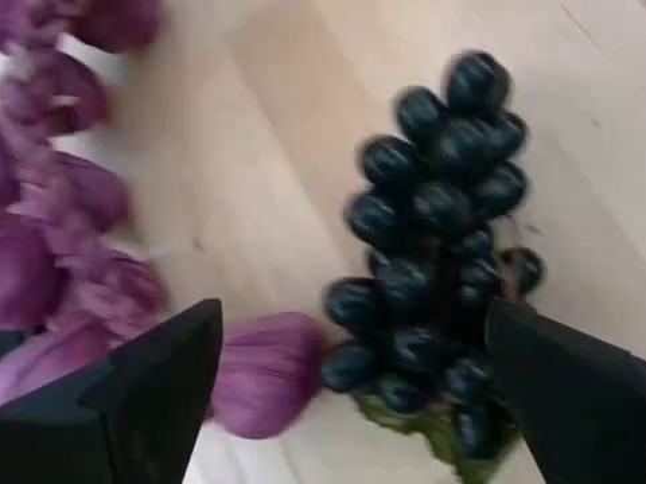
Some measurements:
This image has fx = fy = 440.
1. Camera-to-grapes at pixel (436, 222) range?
11.9 centimeters
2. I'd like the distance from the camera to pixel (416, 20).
18.2 centimeters
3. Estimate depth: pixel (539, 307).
15.7 centimeters
